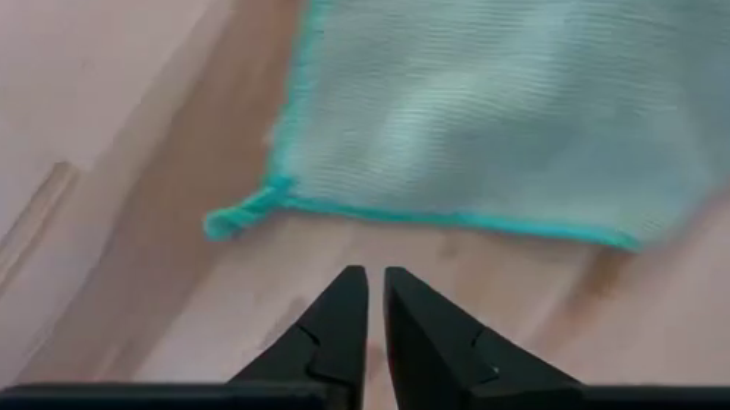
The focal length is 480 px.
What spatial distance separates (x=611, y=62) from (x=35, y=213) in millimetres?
218

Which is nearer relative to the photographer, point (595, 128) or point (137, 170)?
point (137, 170)

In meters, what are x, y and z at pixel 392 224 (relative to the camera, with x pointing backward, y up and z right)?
(-0.178, -0.007, 0.010)

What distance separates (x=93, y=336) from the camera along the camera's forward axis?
6.55 inches

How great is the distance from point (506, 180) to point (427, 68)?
2.04 inches

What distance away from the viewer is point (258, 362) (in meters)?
0.06

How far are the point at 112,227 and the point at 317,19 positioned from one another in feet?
0.34

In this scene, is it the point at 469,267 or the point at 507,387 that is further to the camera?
the point at 469,267

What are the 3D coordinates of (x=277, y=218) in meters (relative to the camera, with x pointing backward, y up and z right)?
(-0.172, -0.005, -0.032)

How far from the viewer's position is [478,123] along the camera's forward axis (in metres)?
0.18

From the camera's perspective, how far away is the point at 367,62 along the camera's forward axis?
171 millimetres

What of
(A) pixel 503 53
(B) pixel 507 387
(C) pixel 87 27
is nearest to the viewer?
(B) pixel 507 387

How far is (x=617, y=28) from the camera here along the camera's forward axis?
0.601 feet

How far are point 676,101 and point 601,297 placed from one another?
3.22 inches

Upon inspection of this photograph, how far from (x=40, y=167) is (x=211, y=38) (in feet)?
0.25

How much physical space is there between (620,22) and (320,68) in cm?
11.5

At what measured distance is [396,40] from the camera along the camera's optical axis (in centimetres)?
17.2

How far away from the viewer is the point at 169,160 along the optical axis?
0.17 metres

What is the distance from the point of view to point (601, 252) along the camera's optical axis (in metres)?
0.19

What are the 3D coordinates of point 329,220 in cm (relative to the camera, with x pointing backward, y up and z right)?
(-17.5, -0.6, -1.3)

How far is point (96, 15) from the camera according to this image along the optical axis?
157mm

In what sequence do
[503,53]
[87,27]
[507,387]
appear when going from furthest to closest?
[503,53] → [87,27] → [507,387]

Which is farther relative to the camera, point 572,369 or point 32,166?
point 572,369
